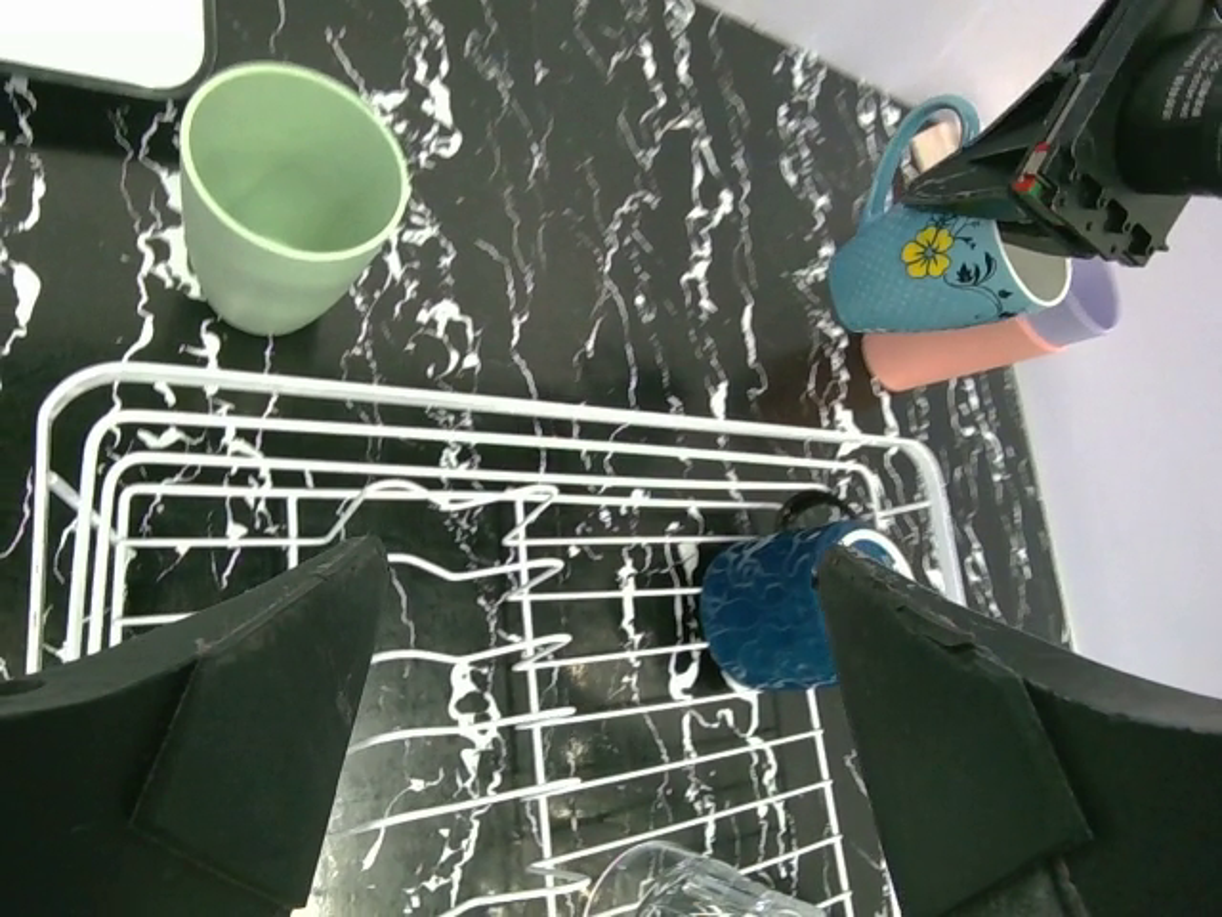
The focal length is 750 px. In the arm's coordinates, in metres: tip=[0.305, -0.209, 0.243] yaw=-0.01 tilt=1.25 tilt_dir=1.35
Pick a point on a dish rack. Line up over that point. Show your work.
Dish rack: pixel (478, 405)
Where the gripper would land: (333, 643)
Error right in the image ≈ 0.055 m
Error up in the image ≈ 0.123 m
Image right, in the arm's axes = (cos(yaw), sin(yaw)) = (cos(-0.01), sin(-0.01)) = (1.000, -0.010)
Image up, in the arm's axes = (-sin(yaw), cos(yaw)) = (0.010, 1.000)
Move = error right * image right + error up * image up = 0.055 * (1.000, -0.010) + 0.123 * (0.010, 1.000) = (0.056, 0.122) m
Target = tip + move = (0.305, -0.209) + (0.056, 0.122) = (0.361, -0.087) m
Distance to move = sqrt(0.056^2 + 0.122^2) = 0.134 m
Lined up before the move (within 0.02 m)? 0.134 >= 0.02, so no
